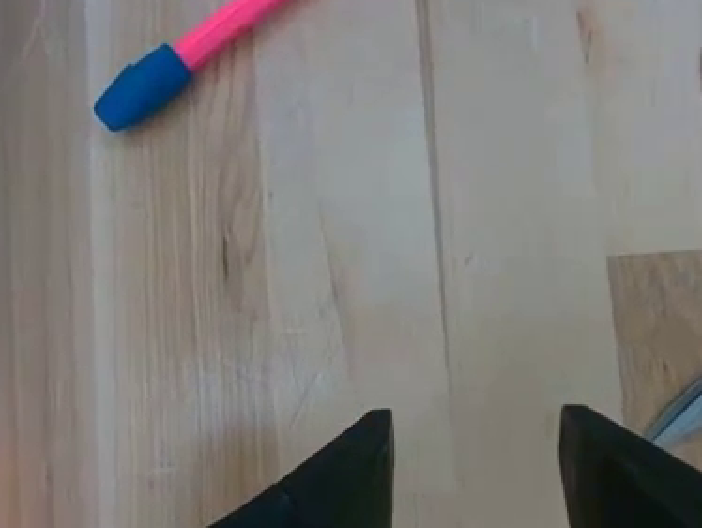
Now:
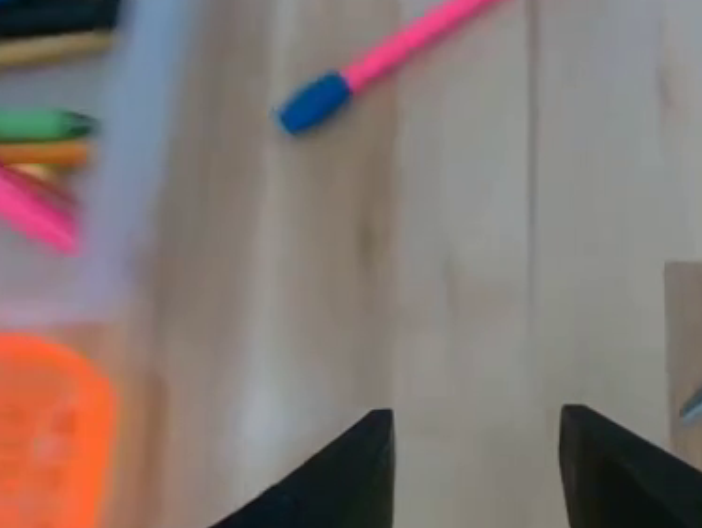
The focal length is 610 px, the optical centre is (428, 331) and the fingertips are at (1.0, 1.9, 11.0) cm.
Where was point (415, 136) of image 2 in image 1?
[279, 121]
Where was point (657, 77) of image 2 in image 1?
[580, 23]
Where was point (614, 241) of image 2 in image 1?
[543, 234]
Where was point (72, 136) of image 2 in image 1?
out of view
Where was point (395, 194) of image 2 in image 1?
[260, 197]
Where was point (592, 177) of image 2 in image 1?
[509, 157]
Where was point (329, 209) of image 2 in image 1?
[176, 224]
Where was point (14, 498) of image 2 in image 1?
out of view
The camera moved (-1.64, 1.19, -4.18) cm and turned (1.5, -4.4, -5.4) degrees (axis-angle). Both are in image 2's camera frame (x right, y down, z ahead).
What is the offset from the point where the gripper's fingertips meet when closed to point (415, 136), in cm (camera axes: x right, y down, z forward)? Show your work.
Match in image 1: (279, 121)
Lens distortion: small
Corrected for the turn = (279, 121) rotated by (-1.5, 4.4, 5.4) degrees = (348, 131)
Shift in x = 348 - 415 = -67 px
Pixels from centre = 348 - 428 = -80 px
Depth = (focal length * move right - pixels from centre * move ahead) / shift = (610 * (-1.64) - (-80) * (-4.18)) / (-67) = (-1000.4 - 334.4) / (-67) = -1334.8 / (-67) = 19.9 cm
Right of the camera = (x - centre x) * depth / focal length = (415 - 428) * 19.9 / 610 = -0.4 cm
Down from the camera = (y - centre y) * depth / focal length = (136 - 331) * 19.9 / 610 = -6.4 cm
Offset = (right, down, depth) - fingertips = (-0.4, -6.4, 19.9) - (1.0, 1.9, 11.0) = (-1.4, -8.3, 8.9) cm
Between the fingers? no
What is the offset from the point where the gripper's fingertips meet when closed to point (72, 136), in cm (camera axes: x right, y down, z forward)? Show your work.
Match in image 1: out of view, so can't triangulate
Depth ≈ 19.6 cm
Right of the camera ≈ -11.6 cm
Down from the camera ≈ -6.3 cm
Offset = (right, down, depth) - fingertips = (-11.6, -6.3, 19.6) - (1.0, 1.9, 11.0) = (-12.6, -8.2, 8.6) cm
Between the fingers? no
